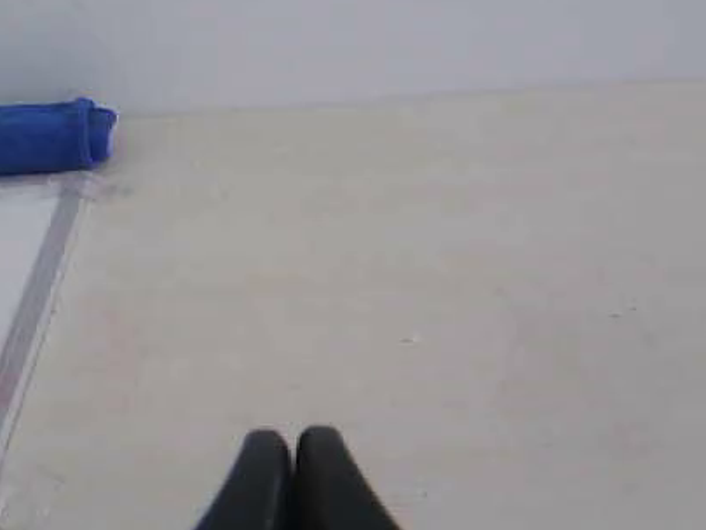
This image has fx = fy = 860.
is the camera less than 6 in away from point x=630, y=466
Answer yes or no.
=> No.
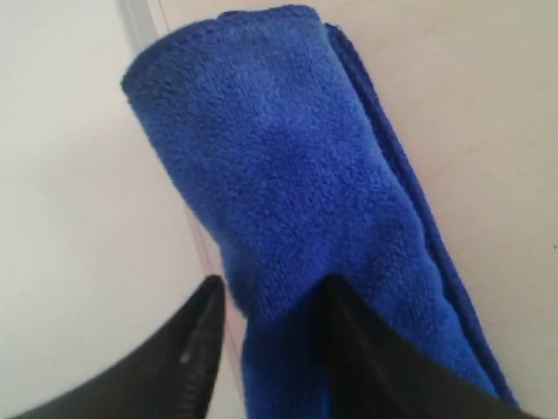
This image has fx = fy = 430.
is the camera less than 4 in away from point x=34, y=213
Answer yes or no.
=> No.
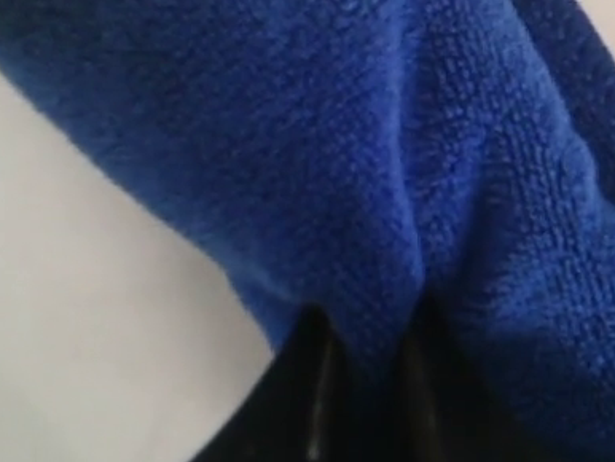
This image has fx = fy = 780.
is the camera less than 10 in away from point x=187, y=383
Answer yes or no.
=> Yes.
